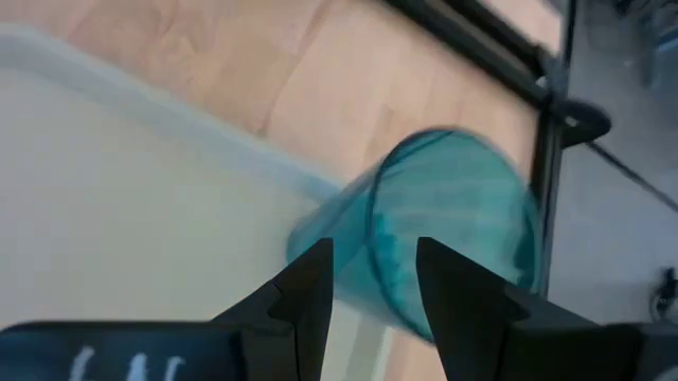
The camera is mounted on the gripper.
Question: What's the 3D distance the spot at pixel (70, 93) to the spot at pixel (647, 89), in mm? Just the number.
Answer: 3152

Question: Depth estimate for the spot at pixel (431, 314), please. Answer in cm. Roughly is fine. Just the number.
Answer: 9

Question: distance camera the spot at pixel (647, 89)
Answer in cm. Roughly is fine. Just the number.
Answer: 231

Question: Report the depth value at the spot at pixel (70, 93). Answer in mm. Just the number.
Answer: 223

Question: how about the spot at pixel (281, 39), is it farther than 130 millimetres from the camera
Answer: Yes.

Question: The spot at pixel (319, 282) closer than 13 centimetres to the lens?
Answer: Yes.

